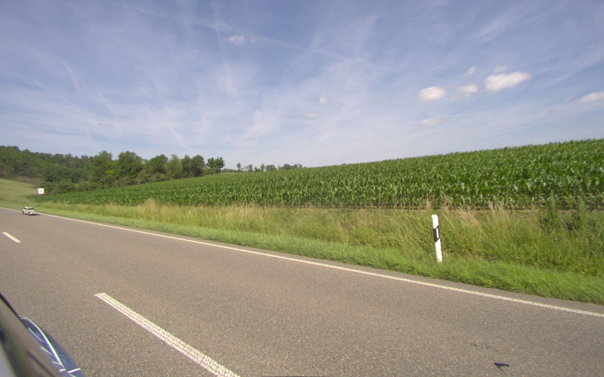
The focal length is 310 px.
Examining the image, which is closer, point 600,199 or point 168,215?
point 600,199

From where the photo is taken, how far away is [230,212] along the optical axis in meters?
14.3

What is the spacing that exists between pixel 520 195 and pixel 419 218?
309 cm

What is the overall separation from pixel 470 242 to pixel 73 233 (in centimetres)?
1367

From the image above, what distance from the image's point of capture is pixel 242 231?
1148 cm

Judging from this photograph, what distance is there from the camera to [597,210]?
7847 mm

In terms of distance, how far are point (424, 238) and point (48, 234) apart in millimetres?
13887

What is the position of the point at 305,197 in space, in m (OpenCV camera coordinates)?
(0.40, 0.45, 14.89)

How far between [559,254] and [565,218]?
171cm

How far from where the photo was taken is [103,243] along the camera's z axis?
9710 mm

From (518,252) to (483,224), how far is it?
0.93m

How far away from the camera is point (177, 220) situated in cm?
1564

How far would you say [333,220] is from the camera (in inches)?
399

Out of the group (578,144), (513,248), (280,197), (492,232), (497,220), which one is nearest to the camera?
(513,248)

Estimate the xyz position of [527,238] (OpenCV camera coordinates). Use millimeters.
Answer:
(4897, 1066, 6681)

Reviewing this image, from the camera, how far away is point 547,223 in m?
7.11

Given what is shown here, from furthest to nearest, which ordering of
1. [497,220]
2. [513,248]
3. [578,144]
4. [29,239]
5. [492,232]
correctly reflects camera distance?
[578,144] > [29,239] > [497,220] > [492,232] > [513,248]

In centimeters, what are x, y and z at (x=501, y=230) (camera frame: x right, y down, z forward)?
(474, 98, 729)

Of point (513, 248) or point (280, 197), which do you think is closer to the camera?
point (513, 248)

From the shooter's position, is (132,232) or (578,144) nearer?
(132,232)

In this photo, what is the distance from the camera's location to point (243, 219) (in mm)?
12641

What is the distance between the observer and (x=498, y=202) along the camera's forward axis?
10347 mm

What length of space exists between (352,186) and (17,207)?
71.4ft
